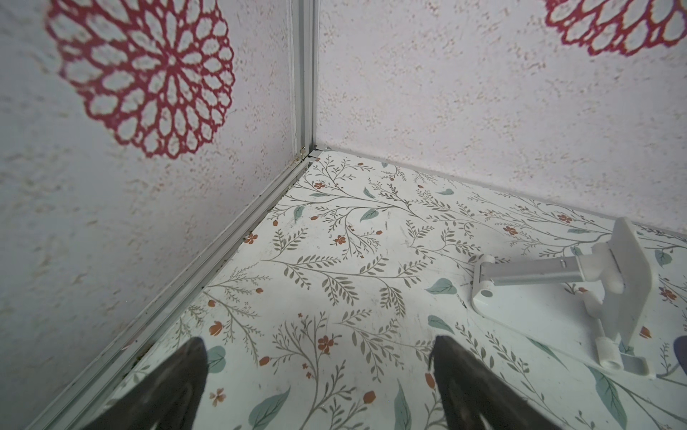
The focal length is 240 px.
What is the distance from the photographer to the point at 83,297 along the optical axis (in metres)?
0.209

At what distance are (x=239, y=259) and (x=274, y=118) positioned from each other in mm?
231

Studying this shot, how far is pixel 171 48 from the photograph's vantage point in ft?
0.729

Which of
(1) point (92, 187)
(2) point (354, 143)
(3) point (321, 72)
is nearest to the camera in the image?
(1) point (92, 187)

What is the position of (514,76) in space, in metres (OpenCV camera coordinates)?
(0.261, -0.174, 0.326)

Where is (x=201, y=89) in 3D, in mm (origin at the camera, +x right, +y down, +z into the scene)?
(-131, -125, 261)

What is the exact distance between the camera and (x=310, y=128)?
471mm

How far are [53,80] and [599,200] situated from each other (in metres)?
0.634

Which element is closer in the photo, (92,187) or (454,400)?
(454,400)

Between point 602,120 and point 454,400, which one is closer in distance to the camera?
point 454,400

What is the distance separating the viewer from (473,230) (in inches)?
12.02

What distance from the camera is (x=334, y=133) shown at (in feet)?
1.581

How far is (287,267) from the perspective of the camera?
0.852ft

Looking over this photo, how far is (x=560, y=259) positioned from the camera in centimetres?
19.5

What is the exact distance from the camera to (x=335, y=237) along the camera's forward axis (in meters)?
0.293

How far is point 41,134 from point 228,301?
0.177 metres

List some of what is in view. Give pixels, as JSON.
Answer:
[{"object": "white stand", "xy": [613, 282]}]

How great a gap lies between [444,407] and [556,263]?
0.178 m
